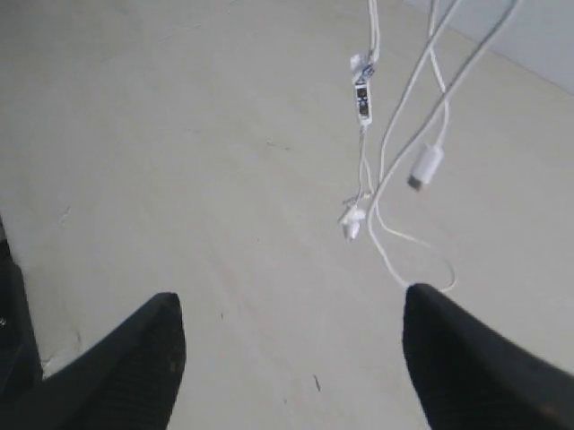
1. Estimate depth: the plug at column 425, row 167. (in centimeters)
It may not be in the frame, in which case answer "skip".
54.6cm
